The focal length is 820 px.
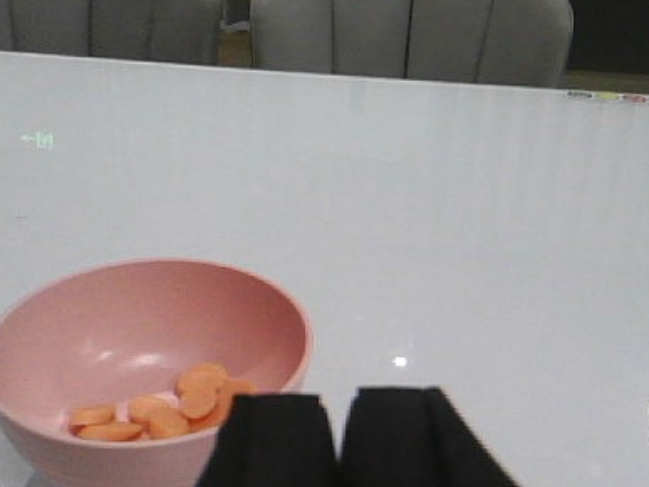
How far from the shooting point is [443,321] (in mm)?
476

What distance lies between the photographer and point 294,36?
4.162 feet

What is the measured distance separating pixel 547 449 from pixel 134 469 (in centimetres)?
19.2

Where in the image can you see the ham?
(161, 407)

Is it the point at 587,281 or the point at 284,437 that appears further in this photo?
the point at 587,281

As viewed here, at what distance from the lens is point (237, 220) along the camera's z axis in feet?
1.900

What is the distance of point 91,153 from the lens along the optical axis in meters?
0.675

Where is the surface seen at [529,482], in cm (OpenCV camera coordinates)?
(8.9, 10.4, 36.4)

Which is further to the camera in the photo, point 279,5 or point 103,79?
point 279,5

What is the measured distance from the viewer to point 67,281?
0.395 metres

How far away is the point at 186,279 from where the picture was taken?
41.2 cm

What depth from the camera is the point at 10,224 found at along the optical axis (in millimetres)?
557

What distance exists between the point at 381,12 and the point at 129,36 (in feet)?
1.391

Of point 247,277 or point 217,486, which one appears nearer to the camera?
point 217,486

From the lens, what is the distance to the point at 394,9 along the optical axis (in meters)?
1.325

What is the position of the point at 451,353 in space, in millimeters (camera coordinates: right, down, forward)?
(69, 59, 449)

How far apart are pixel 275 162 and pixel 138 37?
0.799 meters

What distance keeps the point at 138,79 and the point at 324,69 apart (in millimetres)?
515
